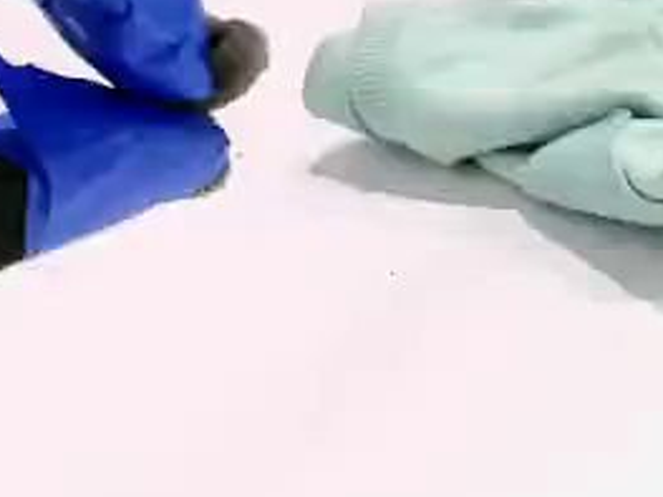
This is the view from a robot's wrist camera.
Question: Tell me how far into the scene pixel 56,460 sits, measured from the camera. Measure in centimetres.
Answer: 23.6

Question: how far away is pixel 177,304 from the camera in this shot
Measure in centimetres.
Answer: 28.5

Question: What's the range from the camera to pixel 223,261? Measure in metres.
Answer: 0.298

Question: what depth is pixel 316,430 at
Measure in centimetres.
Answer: 20.9

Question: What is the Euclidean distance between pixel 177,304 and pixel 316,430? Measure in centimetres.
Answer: 8.7

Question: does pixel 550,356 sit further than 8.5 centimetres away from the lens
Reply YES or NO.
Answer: YES

